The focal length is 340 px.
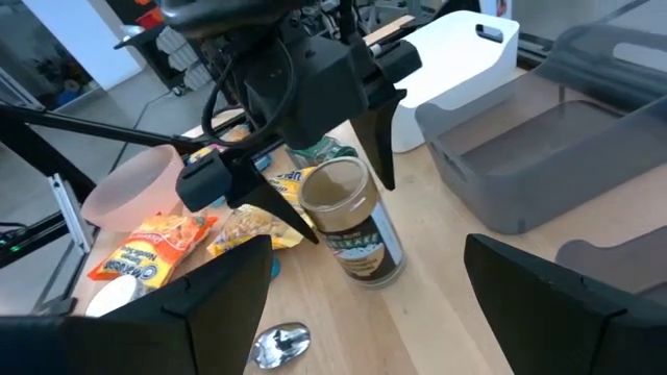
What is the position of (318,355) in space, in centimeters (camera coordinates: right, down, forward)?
(-1.4, 13.9, 28.0)

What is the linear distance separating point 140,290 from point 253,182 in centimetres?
14.8

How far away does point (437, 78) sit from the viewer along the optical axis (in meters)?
0.501

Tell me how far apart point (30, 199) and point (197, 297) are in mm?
4457

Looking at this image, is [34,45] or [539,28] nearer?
[539,28]

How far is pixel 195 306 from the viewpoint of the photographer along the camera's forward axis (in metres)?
0.061

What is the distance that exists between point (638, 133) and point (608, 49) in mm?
121

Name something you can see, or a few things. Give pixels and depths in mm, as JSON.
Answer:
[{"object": "tan lid", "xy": [349, 225], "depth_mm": 245}]

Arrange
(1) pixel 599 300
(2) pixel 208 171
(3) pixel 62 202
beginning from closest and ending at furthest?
(1) pixel 599 300, (2) pixel 208 171, (3) pixel 62 202

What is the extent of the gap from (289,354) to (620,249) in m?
0.249

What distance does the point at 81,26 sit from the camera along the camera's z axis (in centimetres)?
429.2

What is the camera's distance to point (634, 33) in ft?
0.946

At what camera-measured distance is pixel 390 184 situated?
0.870ft

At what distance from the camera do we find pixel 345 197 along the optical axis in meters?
0.240

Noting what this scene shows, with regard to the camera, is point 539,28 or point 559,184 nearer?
point 559,184

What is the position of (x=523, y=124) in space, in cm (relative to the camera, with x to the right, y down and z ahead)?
(21.2, -7.4, 37.6)

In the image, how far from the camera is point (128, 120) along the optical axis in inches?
157.80

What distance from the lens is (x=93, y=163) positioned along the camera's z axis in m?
3.568
